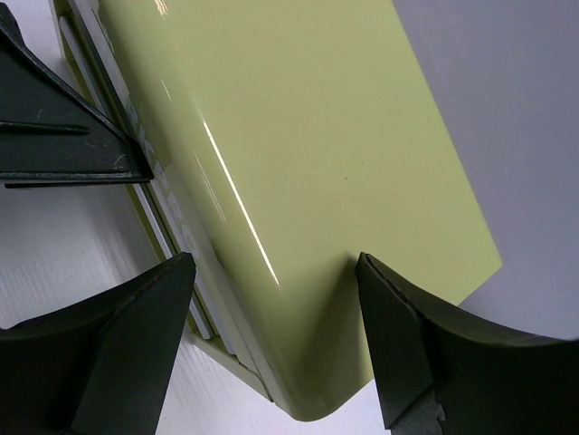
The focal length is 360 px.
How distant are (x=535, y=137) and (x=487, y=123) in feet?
0.148

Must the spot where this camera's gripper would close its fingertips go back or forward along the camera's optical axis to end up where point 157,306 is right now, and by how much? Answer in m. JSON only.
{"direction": "back", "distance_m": 0.040}

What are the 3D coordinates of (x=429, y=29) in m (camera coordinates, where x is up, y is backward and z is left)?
(0.196, -0.356, -0.142)

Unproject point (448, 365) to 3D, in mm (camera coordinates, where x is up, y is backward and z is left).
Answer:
(-27, -66, -30)

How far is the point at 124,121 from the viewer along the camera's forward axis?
0.191 m

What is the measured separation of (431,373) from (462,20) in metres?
0.361

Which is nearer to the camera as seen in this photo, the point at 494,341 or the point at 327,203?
the point at 494,341

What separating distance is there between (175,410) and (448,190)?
276 millimetres

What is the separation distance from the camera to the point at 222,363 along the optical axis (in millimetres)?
227

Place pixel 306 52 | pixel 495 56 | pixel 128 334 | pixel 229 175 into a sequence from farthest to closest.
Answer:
pixel 495 56
pixel 306 52
pixel 229 175
pixel 128 334

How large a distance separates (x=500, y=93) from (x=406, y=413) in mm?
333

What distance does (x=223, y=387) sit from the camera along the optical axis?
31.8cm

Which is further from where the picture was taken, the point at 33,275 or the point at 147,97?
the point at 33,275

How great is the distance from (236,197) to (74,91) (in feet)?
0.324

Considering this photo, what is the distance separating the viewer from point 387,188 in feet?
0.543

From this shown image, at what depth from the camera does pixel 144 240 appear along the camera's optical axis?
12.18 inches

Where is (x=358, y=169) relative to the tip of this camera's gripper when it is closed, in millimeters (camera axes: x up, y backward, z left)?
(40, -10, -37)

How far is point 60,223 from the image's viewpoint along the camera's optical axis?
28.3 cm

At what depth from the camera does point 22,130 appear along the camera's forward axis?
152 mm

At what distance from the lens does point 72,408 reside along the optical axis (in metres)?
0.068

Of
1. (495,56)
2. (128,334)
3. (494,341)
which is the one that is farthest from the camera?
(495,56)

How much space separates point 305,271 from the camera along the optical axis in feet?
0.463

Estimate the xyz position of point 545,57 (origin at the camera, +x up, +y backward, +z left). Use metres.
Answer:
(0.135, -0.287, -0.209)

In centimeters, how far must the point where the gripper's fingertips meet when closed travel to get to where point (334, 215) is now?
3.2

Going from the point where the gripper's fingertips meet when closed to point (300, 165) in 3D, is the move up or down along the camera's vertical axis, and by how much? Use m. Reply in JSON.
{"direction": "up", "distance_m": 0.040}

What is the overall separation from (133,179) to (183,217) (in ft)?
0.131
